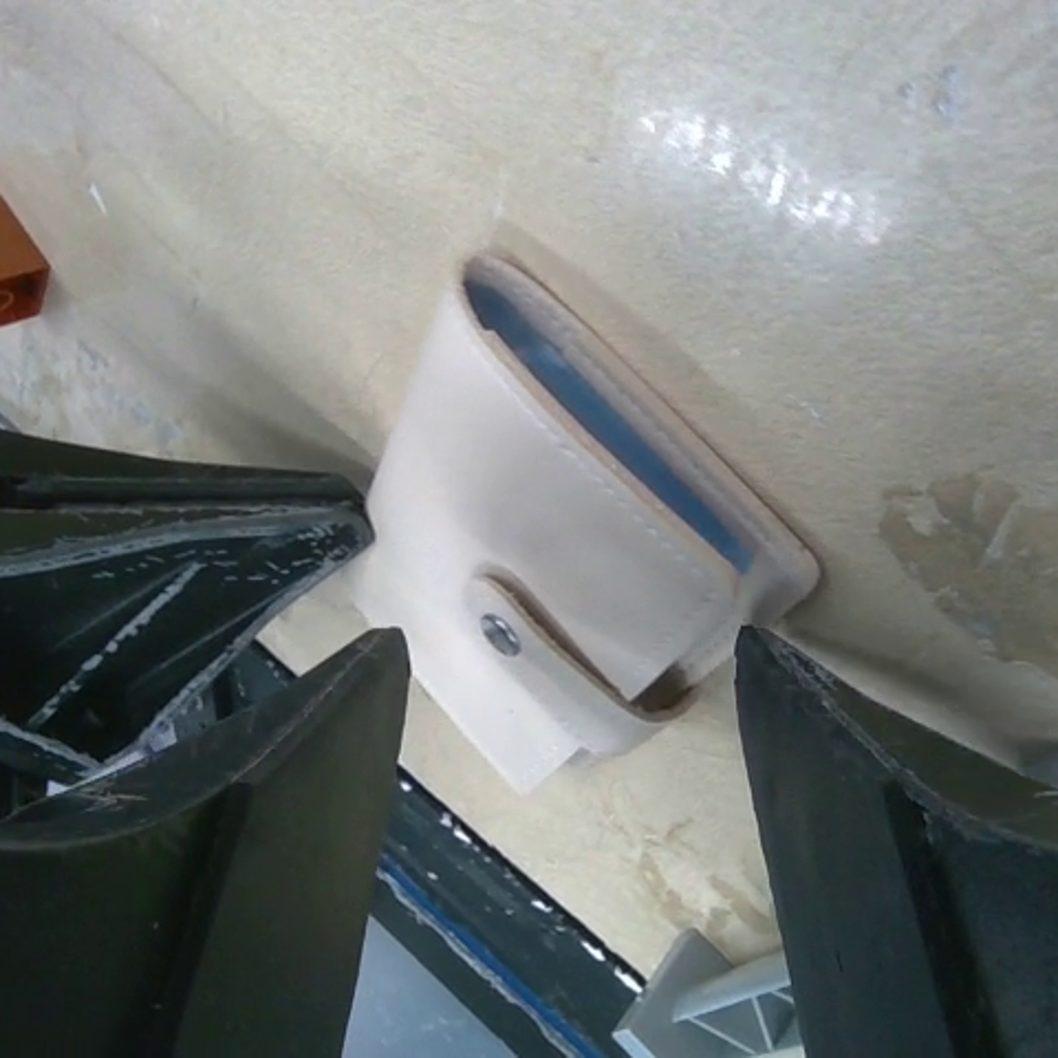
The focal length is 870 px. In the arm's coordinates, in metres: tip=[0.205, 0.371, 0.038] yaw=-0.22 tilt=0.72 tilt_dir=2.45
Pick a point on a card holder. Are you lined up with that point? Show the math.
Card holder: pixel (545, 494)
Going straight down, the gripper lands at: (598, 621)
Offset right in the image ≈ -0.012 m
Offset up in the image ≈ 0.021 m
Image right, in the arm's axes = (cos(yaw), sin(yaw)) = (cos(-0.22), sin(-0.22)) = (0.976, -0.218)
Image up, in the arm's axes = (-sin(yaw), cos(yaw)) = (0.218, 0.976)
Move = offset right · image right + offset up · image up = -0.012 · (0.976, -0.218) + 0.021 · (0.218, 0.976) = (-0.007, 0.023) m
Target = tip + move = (0.205, 0.371) + (-0.007, 0.023) = (0.198, 0.394) m
Length of the move = √((-0.007)² + 0.023²) = 0.024 m
Lined up (within 0.02 m)? 0.024 ≥ 0.02, so no
